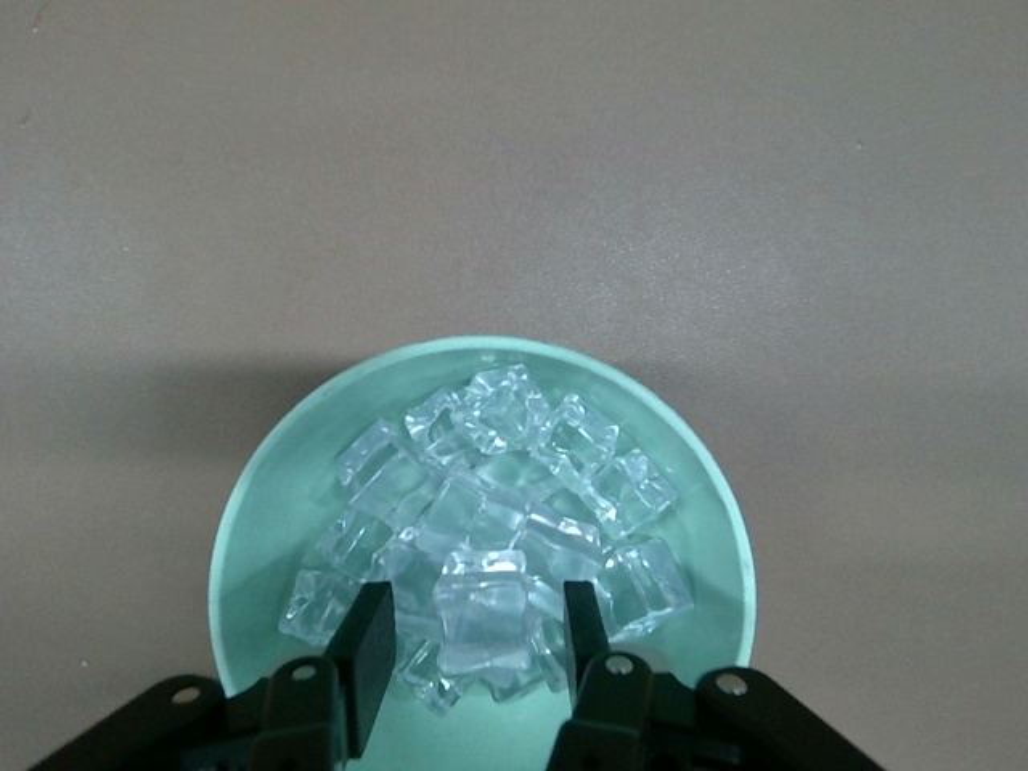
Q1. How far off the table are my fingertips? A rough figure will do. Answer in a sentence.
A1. The tips are 4 centimetres up.

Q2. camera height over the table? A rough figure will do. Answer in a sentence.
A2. It's 20 centimetres up.

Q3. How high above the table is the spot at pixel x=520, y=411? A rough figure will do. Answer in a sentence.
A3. It's 3 centimetres up.

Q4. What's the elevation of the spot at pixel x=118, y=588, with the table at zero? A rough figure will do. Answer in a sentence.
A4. It's 0 centimetres up.

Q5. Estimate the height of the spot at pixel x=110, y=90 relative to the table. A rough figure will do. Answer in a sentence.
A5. It's 0 centimetres up.

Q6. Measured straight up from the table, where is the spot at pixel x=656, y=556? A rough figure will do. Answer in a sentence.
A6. Its height is 3 centimetres.

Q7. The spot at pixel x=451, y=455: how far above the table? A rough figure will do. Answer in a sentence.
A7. Its height is 2 centimetres.

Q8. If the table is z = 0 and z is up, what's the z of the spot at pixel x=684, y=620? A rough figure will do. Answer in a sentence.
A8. It's 3 centimetres up.

